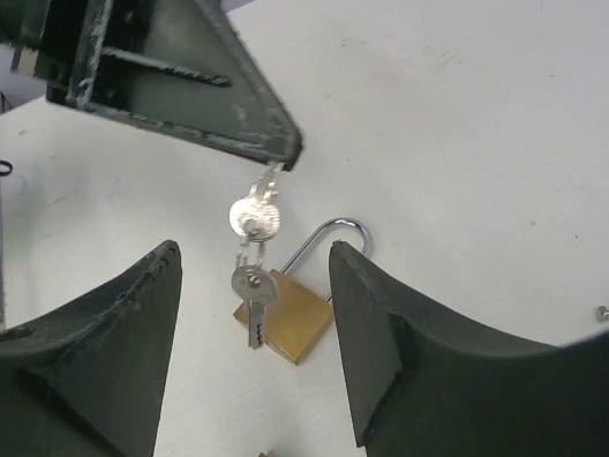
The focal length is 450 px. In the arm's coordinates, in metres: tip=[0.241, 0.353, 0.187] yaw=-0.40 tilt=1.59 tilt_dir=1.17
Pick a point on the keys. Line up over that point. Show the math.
Keys: at (256, 220)
Where the gripper would land: (317, 402)
Error right in the picture ≈ -0.001 m
Error up in the picture ≈ 0.019 m
Picture right, in the arm's axes = (cos(yaw), sin(yaw)) = (cos(-0.40), sin(-0.40)) = (0.921, -0.389)
Picture up, in the arm's axes = (-sin(yaw), cos(yaw)) = (0.389, 0.921)
Move = error right × picture right + error up × picture up = -0.001 × (0.921, -0.389) + 0.019 × (0.389, 0.921) = (0.006, 0.018) m
Target = tip + move = (0.241, 0.353) + (0.006, 0.018) = (0.247, 0.371) m
Length of the move = √(0.006² + 0.018²) = 0.019 m
Lined up before the move (within 0.02 m)? 0.019 < 0.02, so yes
